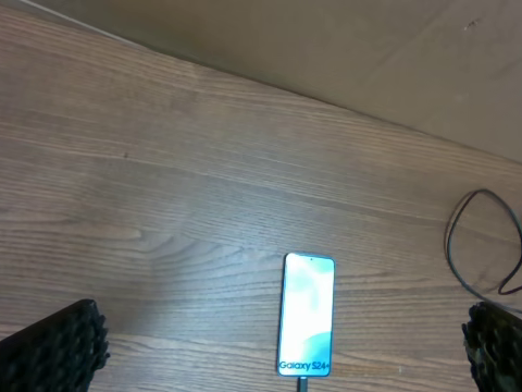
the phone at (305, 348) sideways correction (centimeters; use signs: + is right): 3.6
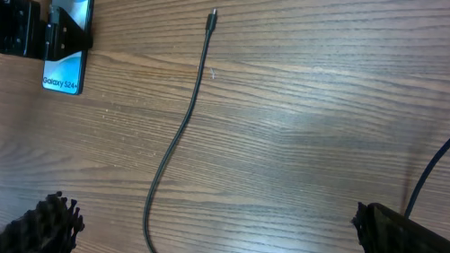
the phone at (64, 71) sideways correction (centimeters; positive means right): -23.8
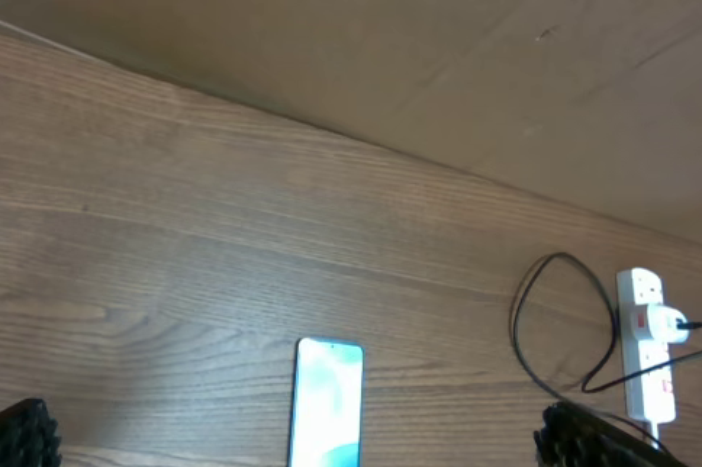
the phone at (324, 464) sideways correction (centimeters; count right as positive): 3.6
